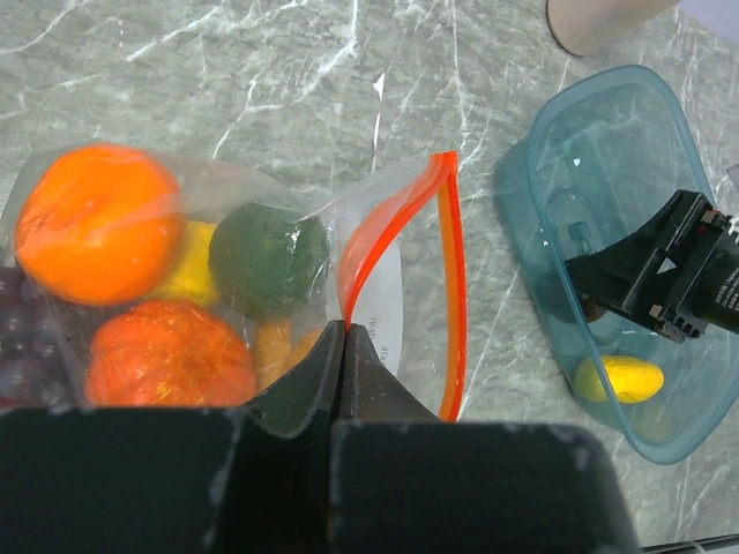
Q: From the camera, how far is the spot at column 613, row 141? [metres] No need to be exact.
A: Approximately 0.53 m.
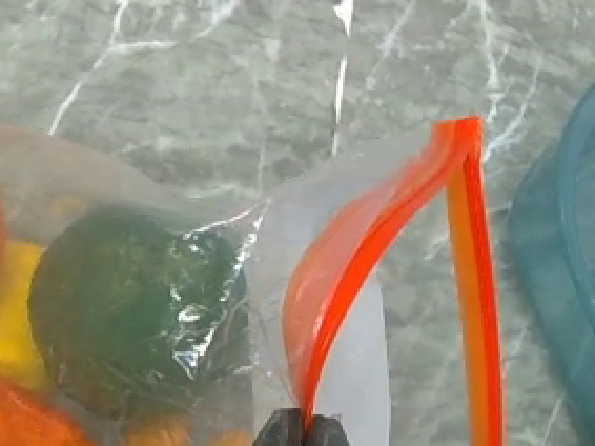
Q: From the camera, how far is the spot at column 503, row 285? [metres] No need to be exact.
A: Approximately 0.43 m.
